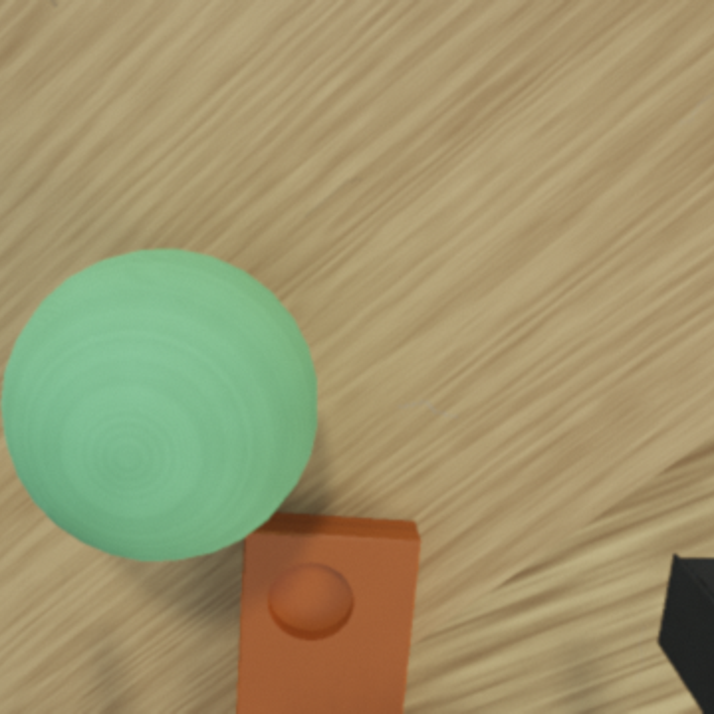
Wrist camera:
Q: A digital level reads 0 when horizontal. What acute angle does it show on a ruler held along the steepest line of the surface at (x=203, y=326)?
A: 50 deg.
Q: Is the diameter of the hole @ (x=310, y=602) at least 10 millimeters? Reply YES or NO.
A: YES.
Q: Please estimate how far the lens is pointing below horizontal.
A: 77 deg.
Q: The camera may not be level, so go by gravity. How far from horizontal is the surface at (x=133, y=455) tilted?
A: 4 deg.
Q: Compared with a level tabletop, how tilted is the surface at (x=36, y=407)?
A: 36 deg.
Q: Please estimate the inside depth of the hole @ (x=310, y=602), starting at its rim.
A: 4 millimeters.
